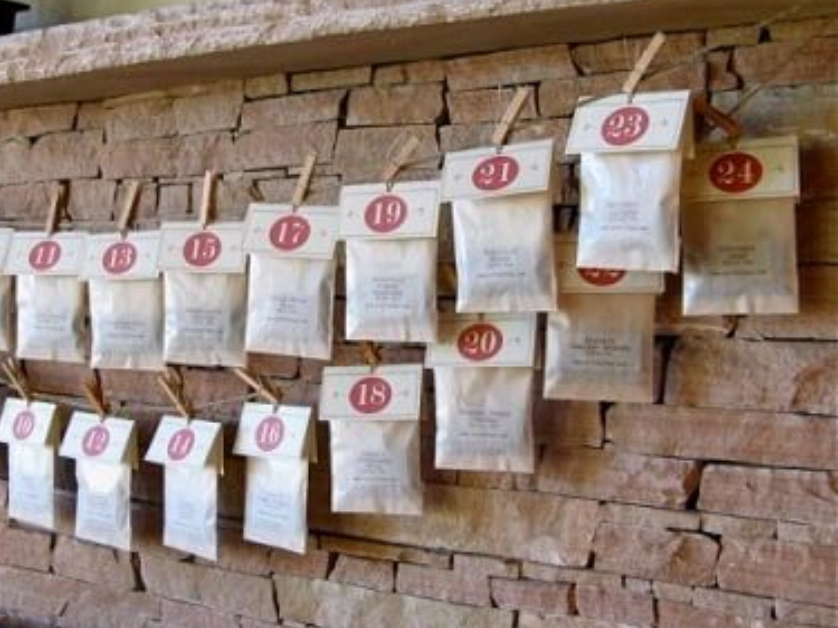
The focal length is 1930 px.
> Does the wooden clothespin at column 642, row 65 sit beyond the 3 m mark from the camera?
No
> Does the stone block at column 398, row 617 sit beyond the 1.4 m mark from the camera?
Yes
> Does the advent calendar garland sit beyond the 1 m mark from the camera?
Yes
